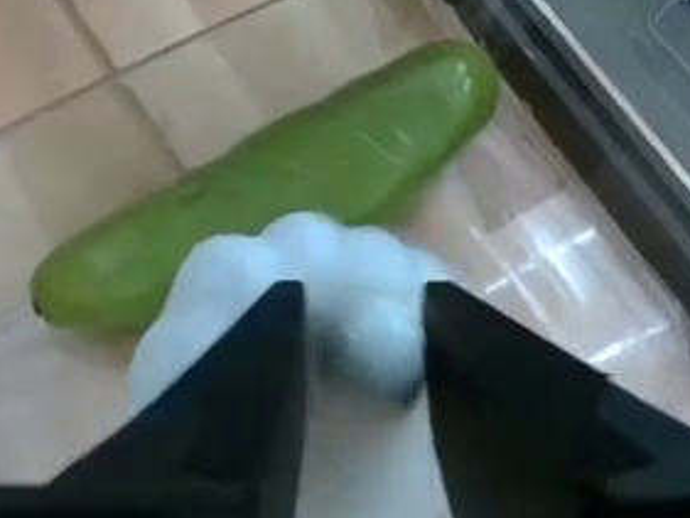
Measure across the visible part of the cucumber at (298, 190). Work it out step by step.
Real size ≈ 15.9 cm
Opposite edges: (47, 320), (498, 87)
Size in the image = sqrt((498 - 47)^2 + (320 - 87)^2) = 508 px
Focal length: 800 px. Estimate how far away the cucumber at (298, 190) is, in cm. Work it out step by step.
Depth = focal length * real size / size in the image = 800 * 15.9 / 508 = 25.0 cm
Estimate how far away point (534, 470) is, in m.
0.07
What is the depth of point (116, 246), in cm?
22.5
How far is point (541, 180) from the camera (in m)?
0.30
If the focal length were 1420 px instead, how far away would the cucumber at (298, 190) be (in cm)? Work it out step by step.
Depth = focal length * real size / size in the image = 1420 * 15.9 / 508 = 44.4 cm
